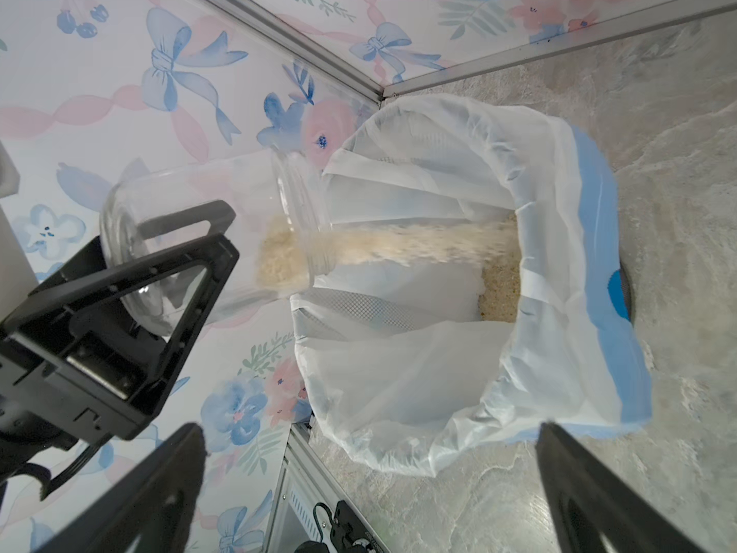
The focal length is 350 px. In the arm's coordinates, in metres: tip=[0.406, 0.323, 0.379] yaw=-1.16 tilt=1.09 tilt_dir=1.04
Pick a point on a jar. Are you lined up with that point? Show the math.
Jar: pixel (148, 217)
Spot straight below the gripper: (667, 397)
Error right in the picture ≈ -0.121 m
Error up in the picture ≈ 0.086 m
Picture right, in the arm's axes = (cos(yaw), sin(yaw)) = (cos(-1.16), sin(-1.16)) = (0.399, -0.917)
Picture up, in the arm's axes = (-sin(yaw), cos(yaw)) = (0.917, 0.399)
Move = error right × picture right + error up × picture up = -0.121 × (0.399, -0.917) + 0.086 × (0.917, 0.399) = (0.031, 0.145) m
Goal = tip + move = (0.406, 0.323) + (0.031, 0.145) = (0.437, 0.468) m
Length of the move = √(0.031² + 0.145²) = 0.148 m
Lined up (within 0.02 m)? 0.148 ≥ 0.02, so no
